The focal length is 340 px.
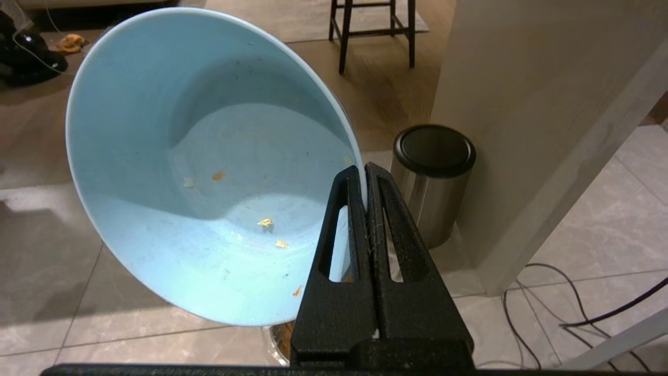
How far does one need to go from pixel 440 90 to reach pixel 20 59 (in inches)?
78.51

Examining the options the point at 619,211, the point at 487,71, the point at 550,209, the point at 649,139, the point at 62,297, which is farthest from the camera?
the point at 649,139

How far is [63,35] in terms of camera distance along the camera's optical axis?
1.997 meters

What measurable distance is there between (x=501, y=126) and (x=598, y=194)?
25.81 inches

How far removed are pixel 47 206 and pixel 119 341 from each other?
631mm

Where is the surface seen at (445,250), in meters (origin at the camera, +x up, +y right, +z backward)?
(-0.184, 0.321, -1.002)

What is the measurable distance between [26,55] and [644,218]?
2675mm

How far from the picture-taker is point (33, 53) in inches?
64.95

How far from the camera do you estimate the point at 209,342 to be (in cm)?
84.1

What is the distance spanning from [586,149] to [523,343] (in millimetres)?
530

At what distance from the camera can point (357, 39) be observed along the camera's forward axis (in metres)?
1.993

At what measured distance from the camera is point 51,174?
4.131ft

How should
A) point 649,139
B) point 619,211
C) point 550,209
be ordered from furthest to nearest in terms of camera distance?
point 649,139 > point 619,211 > point 550,209

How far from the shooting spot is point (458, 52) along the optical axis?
93.1 cm

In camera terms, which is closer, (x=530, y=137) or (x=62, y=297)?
(x=530, y=137)

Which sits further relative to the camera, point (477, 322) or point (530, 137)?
point (477, 322)

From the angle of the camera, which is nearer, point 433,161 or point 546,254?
point 433,161

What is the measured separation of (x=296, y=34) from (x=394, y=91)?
805 millimetres

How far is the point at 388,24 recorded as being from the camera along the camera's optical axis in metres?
2.083

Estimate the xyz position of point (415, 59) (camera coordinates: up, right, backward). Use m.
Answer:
(0.692, 0.419, -1.812)

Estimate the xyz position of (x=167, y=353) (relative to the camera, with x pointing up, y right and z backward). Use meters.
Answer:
(-0.406, -0.417, -0.825)

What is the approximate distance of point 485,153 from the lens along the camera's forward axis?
84.0cm

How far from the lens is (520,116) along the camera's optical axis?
689mm
